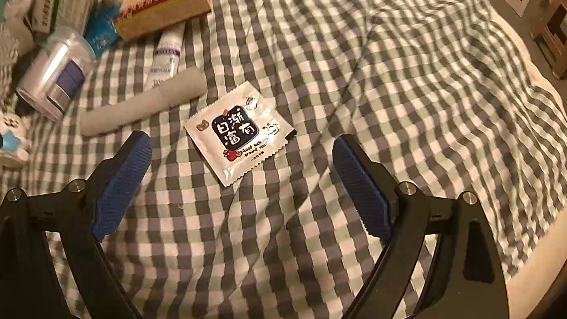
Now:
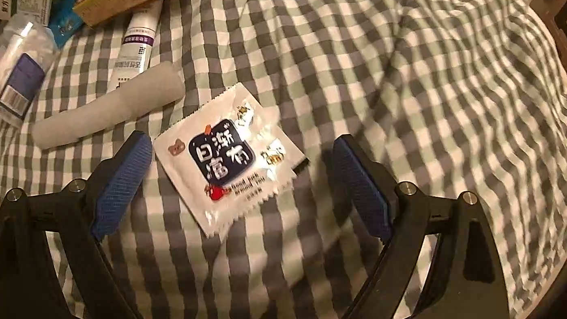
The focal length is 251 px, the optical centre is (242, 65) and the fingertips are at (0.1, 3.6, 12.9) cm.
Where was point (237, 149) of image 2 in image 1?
[246, 125]
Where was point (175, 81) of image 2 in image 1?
[200, 81]
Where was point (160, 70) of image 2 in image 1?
[188, 73]
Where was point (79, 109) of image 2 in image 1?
[119, 104]
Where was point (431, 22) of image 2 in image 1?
[392, 34]
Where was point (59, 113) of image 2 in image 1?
[100, 108]
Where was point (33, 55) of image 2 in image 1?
[77, 61]
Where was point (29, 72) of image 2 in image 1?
[73, 75]
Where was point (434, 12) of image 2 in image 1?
[397, 26]
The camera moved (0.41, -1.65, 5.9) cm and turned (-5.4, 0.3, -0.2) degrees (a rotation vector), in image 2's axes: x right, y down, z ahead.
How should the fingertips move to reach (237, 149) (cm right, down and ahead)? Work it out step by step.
In image 1: (246, 125)
Lens distortion: small
Corrected for the turn = (246, 125) rotated by (5.4, -0.3, 0.2) degrees = (244, 100)
Shift in y = 100 − 149 = -49 px
Pixels from centre = 100 − 65 = 35 px
Depth = (focal length × move down − pixels from centre × move ahead) ÷ shift = (251 × (-1.65) − 35 × 5.9) ÷ (-49) = (-414.15 − 206.5) ÷ (-49) = -620.65 ÷ (-49) = 12.7 cm
Right of the camera ≈ -0.3 cm
Down from the camera ≈ 4.4 cm
Offset = (right, down, depth) − fingertips = (-0.3, 4.4, 12.7) − (0.1, 3.6, 12.9) = (-0.4, 0.8, -0.2) cm
Between the fingers? yes
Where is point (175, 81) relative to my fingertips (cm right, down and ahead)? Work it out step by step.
In image 1: (200, 81)
Lens distortion: small
Corrected for the turn = (200, 81) rotated by (5.4, -0.3, 0.2) degrees = (199, 57)
Shift in x = 199 − 175 = 24 px
Pixels from centre = 199 − 242 = -43 px
Depth = (focal length × move right − pixels from centre × move ahead) ÷ shift = (251 × 0.41 − (-43) × 5.9) ÷ 24 = (102.91 − (-253.7)) ÷ 24 = 356.61 ÷ 24 = 14.9 cm
Right of the camera = (x − centre x) × depth ÷ focal length = (175 − 242) × 14.9 ÷ 251 = -4.0 cm
Down from the camera = (y − centre y) × depth ÷ focal length = (81 − 65) × 14.9 ÷ 251 = 0.9 cm
Offset = (right, down, depth) − fingertips = (-4.0, 0.9, 14.9) − (0.1, 3.6, 12.9) = (-4.1, -2.7, 2.0) cm
Between the fingers? no
